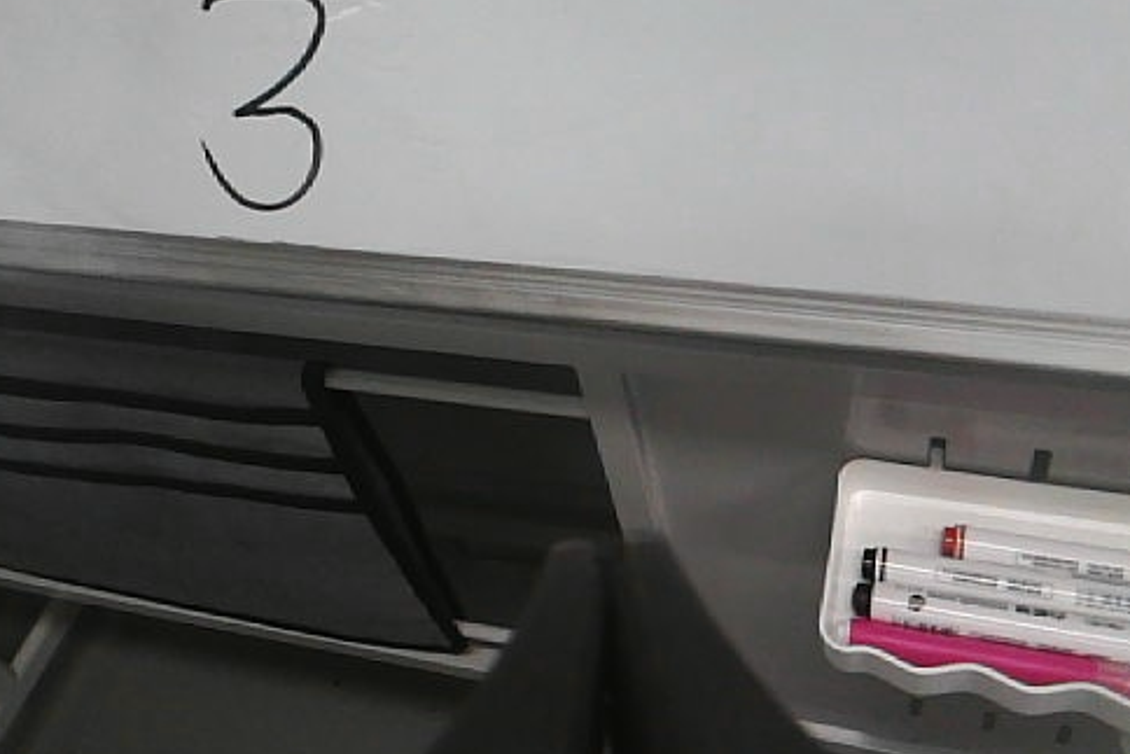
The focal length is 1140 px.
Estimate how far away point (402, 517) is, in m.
0.635
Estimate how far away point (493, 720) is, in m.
0.080
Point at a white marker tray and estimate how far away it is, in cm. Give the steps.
Pixel: (893, 505)
Edge pixels: (1081, 711), (1109, 493)
Span in pixels = √((1109 - 1081)² + (711 - 493)²) = 220 px
Real span ≈ 8.8 cm
Depth = focal length · real span / span in pixels = 1140 · 8.8 / 220 = 45.6 cm
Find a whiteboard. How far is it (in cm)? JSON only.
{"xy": [629, 43], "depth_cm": 36.6}
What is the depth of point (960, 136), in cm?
34.4
